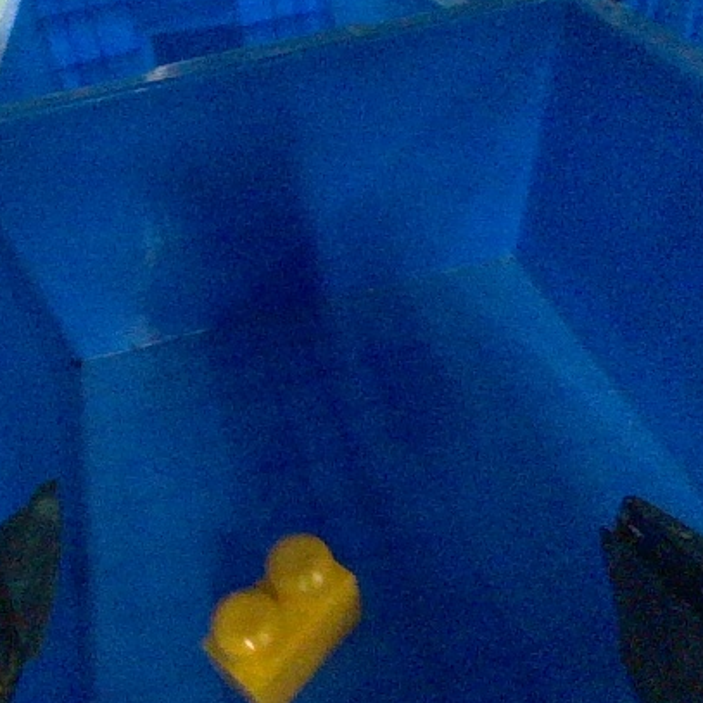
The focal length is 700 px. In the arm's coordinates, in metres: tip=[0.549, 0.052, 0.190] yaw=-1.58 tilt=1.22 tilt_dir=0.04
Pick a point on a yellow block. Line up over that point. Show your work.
Yellow block: at (282, 624)
Spot straight below the gripper: below the image
Error right in the image ≈ -0.028 m
Error up in the image ≈ 0.051 m
Image right, in the arm's axes = (cos(yaw), sin(yaw)) = (cos(-1.58), sin(-1.58)) = (-0.009, -1.000)
Image up, in the arm's axes = (-sin(yaw), cos(yaw)) = (1.000, -0.009)
Move = error right × image right + error up × image up = -0.028 × (-0.009, -1.000) + 0.051 × (1.000, -0.009) = (0.051, 0.028) m
Target = tip + move = (0.549, 0.052) + (0.051, 0.028) = (0.600, 0.080) m
Distance to move = √(0.051² + 0.028²) = 0.058 m
Lined up to begin with (within 0.02 m)? 0.058 ≥ 0.02, so no
